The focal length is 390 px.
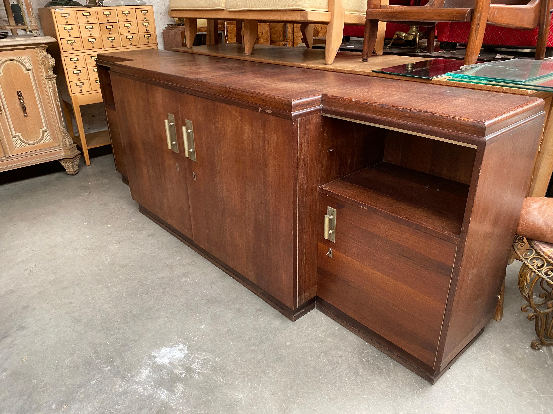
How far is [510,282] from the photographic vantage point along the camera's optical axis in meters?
1.66

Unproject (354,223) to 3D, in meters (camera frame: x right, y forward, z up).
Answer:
(0.24, 1.24, -0.05)

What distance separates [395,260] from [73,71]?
268 centimetres

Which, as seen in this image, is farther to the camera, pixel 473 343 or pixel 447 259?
pixel 473 343

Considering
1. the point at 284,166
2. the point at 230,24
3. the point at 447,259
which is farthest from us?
the point at 230,24

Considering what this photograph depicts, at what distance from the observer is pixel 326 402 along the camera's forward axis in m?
1.15

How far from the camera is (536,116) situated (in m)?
1.07

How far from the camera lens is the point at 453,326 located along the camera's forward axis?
112 cm

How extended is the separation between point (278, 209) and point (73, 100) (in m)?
2.26

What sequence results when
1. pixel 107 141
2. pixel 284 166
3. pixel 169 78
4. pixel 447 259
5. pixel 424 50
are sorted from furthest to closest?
pixel 107 141 → pixel 424 50 → pixel 169 78 → pixel 284 166 → pixel 447 259

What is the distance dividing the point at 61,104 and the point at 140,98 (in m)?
1.82

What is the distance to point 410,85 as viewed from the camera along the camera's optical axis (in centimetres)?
129

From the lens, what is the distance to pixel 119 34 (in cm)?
297

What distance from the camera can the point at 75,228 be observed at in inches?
85.6

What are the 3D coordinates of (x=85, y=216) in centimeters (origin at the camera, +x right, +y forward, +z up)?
(-112, 231, -5)

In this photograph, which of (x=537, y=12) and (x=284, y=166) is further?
(x=537, y=12)

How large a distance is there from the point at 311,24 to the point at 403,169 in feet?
4.42

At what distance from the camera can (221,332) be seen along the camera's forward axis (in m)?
1.42

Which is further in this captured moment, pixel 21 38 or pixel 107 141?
pixel 107 141

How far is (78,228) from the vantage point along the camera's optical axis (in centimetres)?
218

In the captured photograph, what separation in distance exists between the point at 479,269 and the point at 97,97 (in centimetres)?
283

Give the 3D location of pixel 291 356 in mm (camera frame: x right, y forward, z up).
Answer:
(49, 1312, -501)

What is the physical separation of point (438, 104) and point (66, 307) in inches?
60.4
